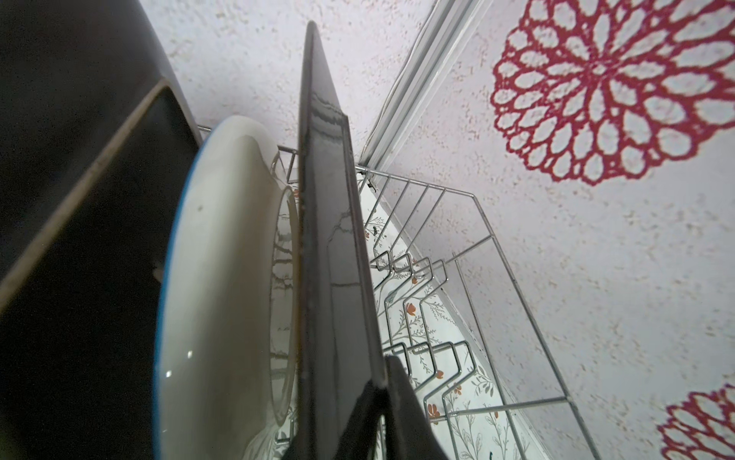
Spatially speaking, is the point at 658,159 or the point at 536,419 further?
the point at 536,419

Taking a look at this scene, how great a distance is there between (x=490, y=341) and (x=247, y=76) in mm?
470

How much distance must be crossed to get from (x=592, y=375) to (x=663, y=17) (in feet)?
1.13

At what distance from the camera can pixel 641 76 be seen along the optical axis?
0.23 meters

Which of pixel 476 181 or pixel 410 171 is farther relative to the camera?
pixel 410 171

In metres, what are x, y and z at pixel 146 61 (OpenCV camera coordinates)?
(-0.091, -0.063, 0.107)

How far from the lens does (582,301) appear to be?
30.1cm

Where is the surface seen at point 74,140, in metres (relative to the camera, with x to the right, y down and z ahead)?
(-0.085, -0.023, 0.075)

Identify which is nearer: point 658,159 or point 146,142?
point 146,142

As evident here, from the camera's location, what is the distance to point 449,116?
0.38 metres

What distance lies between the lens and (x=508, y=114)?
1.053ft

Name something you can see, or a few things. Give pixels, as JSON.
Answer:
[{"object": "round white plate", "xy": [222, 279]}]

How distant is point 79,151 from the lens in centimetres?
7.6

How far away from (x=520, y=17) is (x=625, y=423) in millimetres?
449

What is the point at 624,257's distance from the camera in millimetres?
266

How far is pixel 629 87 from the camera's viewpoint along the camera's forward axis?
239 mm

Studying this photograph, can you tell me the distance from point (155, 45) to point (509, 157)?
0.35m

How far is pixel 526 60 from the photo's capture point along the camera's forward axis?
29.5cm
